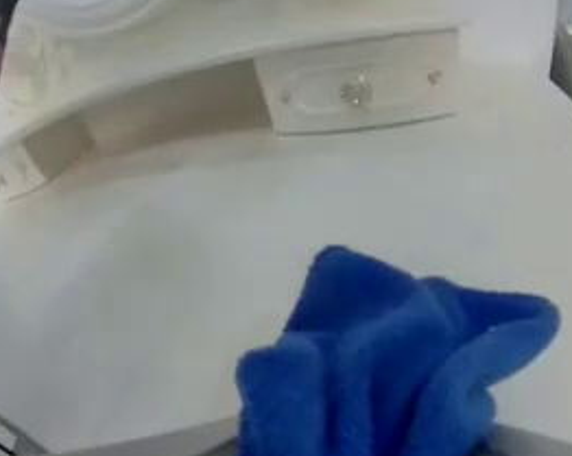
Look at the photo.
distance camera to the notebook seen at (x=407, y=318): not in this picture
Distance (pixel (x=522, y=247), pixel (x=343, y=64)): 19.5 cm
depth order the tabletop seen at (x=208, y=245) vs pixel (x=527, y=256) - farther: the tabletop seen at (x=208, y=245)
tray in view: nope
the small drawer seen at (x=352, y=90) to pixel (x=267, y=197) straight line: 11.4 cm
